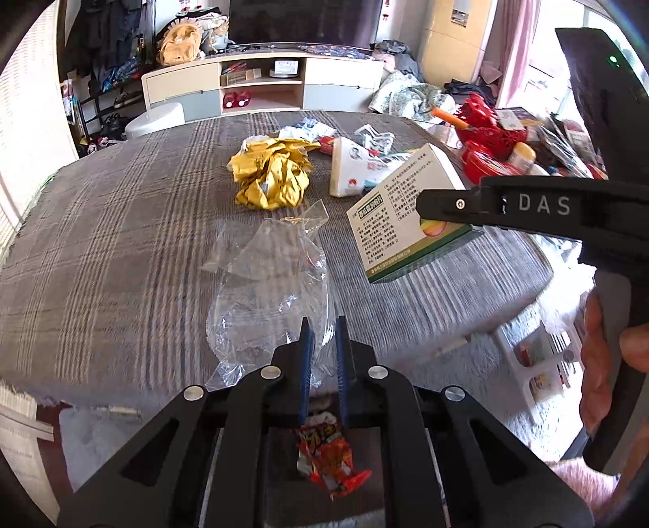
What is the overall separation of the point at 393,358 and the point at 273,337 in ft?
0.330

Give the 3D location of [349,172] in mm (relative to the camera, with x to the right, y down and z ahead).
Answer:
(29, -103, 273)

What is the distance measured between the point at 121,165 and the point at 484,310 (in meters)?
0.608

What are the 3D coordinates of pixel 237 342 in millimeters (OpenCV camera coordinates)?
(-55, 51, 145)

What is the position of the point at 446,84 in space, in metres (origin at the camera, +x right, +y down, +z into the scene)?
(0.840, -1.223, 1.253)

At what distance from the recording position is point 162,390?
0.145 m

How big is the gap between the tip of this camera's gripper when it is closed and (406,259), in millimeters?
75

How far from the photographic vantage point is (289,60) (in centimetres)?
109.4

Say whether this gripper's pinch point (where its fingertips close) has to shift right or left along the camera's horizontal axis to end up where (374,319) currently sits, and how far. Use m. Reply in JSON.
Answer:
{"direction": "right", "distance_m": 0.042}

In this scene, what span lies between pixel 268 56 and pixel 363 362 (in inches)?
62.32

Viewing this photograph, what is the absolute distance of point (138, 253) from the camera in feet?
0.710

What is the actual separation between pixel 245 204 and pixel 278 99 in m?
1.559

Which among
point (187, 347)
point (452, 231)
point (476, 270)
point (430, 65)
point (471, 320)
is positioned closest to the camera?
point (452, 231)

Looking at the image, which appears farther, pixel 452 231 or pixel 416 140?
pixel 416 140

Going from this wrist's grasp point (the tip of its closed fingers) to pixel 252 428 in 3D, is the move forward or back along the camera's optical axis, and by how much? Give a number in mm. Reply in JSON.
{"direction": "back", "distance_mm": 80}

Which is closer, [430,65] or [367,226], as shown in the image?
[367,226]

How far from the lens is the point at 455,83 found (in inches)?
47.68

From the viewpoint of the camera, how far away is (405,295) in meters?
0.224

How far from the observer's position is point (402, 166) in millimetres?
164

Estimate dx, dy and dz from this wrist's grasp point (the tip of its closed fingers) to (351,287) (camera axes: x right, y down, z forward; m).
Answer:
(0.024, -0.012, 0.092)

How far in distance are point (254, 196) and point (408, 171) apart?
0.492ft

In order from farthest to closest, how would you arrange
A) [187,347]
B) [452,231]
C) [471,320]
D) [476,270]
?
1. [476,270]
2. [471,320]
3. [187,347]
4. [452,231]

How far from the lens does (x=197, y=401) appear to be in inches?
2.31

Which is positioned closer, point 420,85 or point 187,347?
point 187,347

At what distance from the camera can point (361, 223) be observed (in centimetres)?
19.6

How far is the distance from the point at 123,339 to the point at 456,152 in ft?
2.096

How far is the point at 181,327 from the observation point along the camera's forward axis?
0.178m
